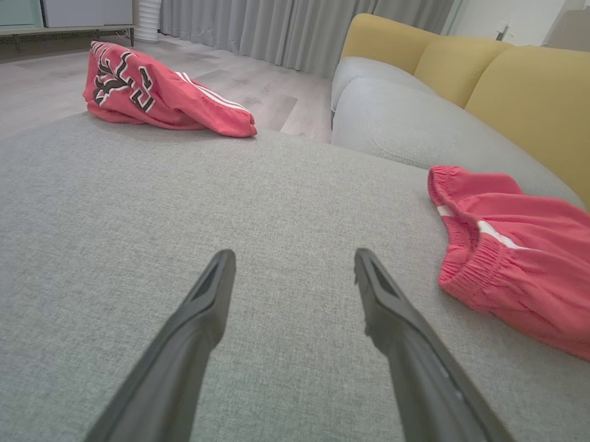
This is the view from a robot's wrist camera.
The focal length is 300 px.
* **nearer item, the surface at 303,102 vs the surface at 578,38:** surface at 578,38
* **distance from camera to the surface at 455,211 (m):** 0.28
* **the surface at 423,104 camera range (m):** 1.08
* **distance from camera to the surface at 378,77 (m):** 1.51
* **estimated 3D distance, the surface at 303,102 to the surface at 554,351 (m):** 2.31
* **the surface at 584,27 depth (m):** 1.31
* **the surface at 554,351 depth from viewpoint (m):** 0.20
